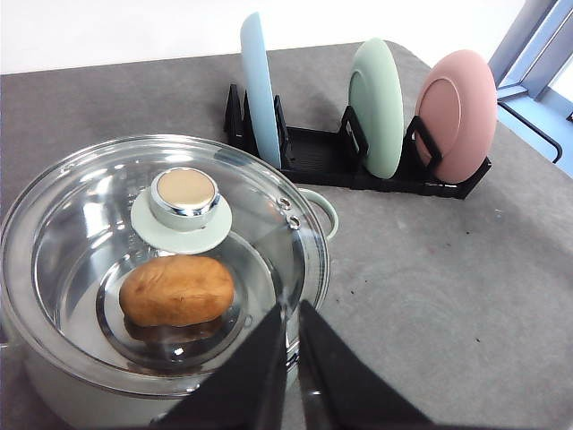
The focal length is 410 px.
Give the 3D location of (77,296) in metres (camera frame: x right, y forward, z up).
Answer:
(-0.196, 0.364, -0.073)

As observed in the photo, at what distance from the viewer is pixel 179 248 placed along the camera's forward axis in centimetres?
27.9

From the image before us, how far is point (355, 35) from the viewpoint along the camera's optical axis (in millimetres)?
1009

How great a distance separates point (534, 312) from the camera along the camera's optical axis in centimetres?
56.3

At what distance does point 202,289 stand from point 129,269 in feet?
0.346

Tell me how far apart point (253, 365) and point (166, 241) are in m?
0.220

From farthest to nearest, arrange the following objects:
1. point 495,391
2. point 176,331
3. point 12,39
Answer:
point 12,39 → point 495,391 → point 176,331

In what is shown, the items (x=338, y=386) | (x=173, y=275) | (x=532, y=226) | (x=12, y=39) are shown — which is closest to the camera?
(x=338, y=386)

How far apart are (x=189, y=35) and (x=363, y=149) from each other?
0.399 metres

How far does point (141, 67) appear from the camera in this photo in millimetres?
699

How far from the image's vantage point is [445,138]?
610mm

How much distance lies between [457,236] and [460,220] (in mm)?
42

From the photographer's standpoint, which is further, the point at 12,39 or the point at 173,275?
the point at 12,39

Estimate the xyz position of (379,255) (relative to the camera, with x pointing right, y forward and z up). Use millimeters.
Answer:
(111, 556, -56)

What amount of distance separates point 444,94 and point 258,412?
62.6cm

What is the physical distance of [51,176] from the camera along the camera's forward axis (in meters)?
0.325

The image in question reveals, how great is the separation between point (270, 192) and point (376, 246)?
0.750 ft

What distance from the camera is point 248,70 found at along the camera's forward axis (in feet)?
1.527

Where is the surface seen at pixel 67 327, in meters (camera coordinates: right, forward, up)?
(-0.196, 0.347, -0.096)

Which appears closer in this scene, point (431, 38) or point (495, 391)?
point (495, 391)

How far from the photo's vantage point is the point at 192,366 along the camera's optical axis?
36.2 centimetres

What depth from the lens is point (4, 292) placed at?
25.8 centimetres

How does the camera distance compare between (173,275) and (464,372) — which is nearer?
(173,275)
